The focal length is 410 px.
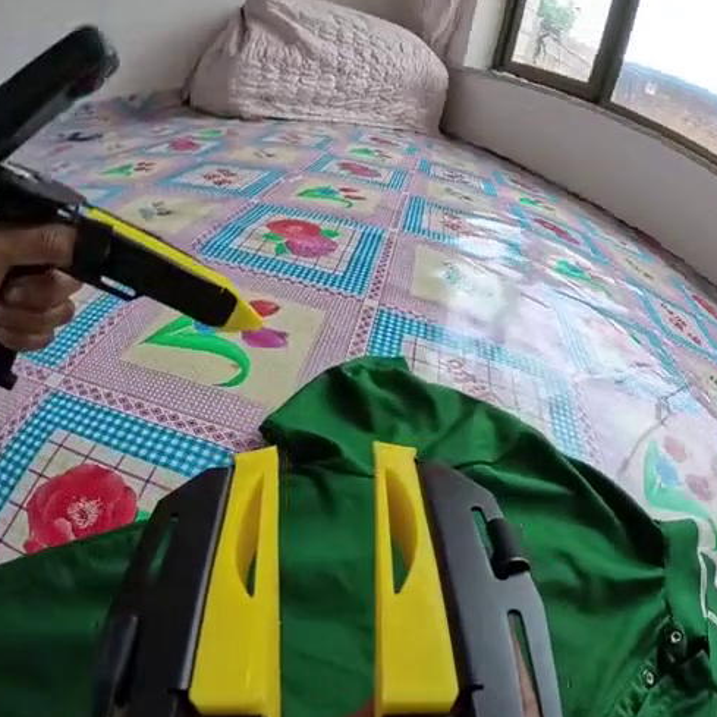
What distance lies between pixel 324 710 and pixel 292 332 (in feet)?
1.41

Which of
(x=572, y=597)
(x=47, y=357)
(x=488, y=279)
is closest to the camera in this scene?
(x=572, y=597)

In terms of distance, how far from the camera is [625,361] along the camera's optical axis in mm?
684

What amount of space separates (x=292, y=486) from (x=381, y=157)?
1.44 meters

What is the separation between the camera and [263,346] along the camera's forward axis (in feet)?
1.65

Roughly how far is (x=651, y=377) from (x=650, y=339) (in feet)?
0.60

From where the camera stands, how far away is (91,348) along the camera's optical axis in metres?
0.45

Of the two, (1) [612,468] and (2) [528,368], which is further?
(2) [528,368]

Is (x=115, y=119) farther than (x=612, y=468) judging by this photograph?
Yes

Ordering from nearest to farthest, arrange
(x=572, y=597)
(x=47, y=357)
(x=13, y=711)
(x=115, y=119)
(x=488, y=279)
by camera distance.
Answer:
1. (x=13, y=711)
2. (x=572, y=597)
3. (x=47, y=357)
4. (x=488, y=279)
5. (x=115, y=119)

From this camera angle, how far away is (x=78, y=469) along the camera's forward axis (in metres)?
0.31

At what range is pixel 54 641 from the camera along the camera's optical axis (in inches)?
7.47

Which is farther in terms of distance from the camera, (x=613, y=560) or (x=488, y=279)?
(x=488, y=279)

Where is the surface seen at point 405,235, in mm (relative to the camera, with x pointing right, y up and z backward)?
(100, 266, -880)

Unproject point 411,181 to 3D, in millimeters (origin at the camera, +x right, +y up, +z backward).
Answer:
(168, 571, -1283)

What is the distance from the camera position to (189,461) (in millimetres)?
346

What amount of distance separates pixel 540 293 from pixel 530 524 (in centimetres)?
57.4

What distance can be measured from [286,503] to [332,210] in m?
0.76

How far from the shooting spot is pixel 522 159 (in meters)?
2.10

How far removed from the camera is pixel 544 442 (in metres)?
0.43

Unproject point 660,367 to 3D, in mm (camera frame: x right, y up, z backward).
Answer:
(607, 16, -713)

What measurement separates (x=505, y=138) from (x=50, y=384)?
245.2 cm

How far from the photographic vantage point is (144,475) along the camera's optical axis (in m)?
0.32
